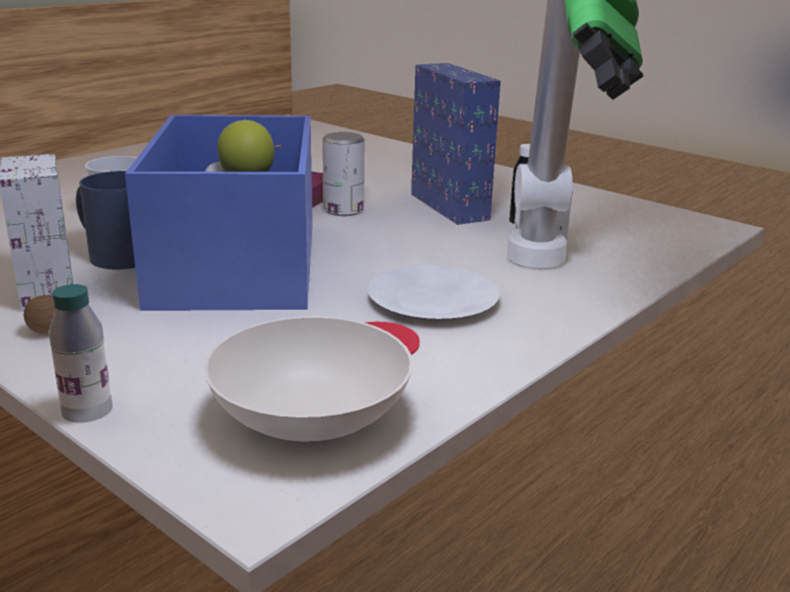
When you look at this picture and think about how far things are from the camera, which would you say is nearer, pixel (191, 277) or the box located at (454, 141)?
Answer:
pixel (191, 277)
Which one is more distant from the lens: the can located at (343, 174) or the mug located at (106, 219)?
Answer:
the can
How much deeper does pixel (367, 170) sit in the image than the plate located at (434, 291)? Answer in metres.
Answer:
0.514 m
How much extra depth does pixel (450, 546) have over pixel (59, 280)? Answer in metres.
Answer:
0.975 m
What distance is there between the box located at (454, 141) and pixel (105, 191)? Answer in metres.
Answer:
0.515 m
